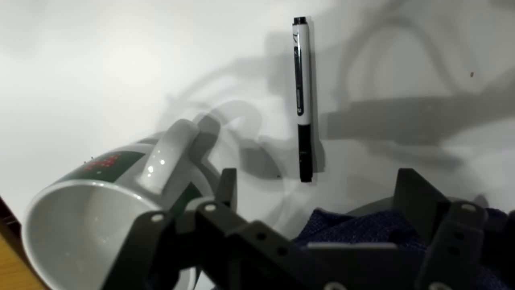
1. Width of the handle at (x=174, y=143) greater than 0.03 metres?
nope
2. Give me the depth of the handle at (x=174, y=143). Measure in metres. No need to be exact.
0.18
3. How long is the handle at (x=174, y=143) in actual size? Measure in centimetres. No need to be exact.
5
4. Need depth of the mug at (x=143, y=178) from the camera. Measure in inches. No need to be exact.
7
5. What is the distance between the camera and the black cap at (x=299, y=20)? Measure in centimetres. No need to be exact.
20
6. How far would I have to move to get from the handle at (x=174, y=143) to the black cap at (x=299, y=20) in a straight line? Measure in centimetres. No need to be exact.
12
